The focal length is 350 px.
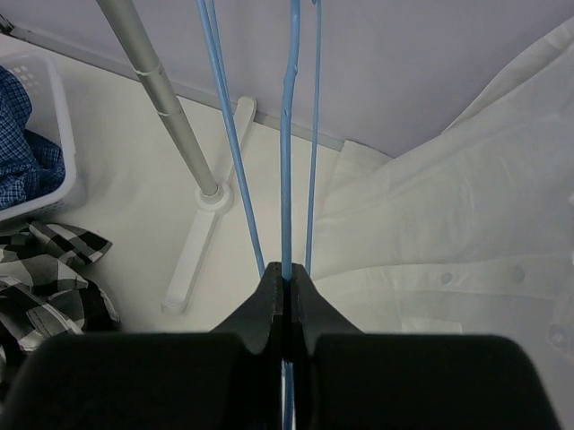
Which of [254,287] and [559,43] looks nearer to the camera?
[559,43]

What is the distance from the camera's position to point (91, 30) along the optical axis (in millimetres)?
599

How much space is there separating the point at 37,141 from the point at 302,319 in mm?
656

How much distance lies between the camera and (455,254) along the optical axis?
0.347 m

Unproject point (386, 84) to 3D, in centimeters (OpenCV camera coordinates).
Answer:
(12.3, -17.3, 44.9)

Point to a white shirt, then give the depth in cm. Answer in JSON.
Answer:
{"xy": [448, 233], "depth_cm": 36.3}

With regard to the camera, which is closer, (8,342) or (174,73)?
(8,342)

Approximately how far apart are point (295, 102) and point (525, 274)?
41.9 cm

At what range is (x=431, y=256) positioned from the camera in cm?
37.4

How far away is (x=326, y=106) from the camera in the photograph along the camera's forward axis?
542mm

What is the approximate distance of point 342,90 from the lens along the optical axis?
49.3 centimetres

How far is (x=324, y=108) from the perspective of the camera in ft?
1.796

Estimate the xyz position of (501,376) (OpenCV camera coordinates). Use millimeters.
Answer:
(19, 14, 31)

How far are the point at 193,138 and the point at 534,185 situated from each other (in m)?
0.316

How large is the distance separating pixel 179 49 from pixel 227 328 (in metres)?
0.580

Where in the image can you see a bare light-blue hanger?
(287,134)

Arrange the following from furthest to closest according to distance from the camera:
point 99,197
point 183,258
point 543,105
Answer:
point 99,197, point 183,258, point 543,105

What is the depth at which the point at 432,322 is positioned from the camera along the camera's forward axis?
0.349 metres

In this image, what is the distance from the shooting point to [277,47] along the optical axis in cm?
46.4
